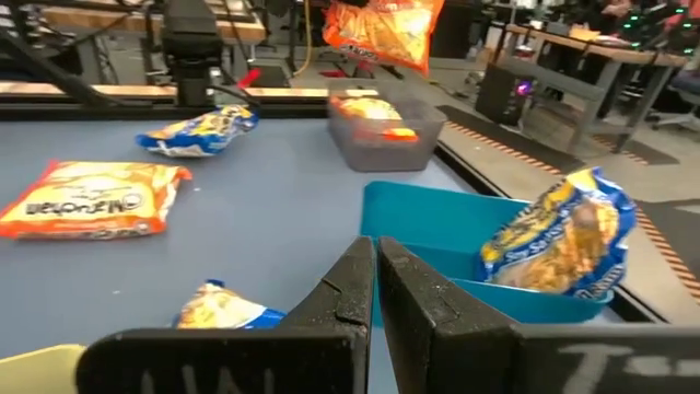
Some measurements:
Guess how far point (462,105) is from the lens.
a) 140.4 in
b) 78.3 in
a

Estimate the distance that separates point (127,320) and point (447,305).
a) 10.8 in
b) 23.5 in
a

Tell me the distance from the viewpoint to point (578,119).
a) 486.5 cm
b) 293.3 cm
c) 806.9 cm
b

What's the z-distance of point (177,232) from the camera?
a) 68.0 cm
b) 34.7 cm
b

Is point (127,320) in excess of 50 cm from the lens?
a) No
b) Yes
a

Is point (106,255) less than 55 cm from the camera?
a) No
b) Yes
b

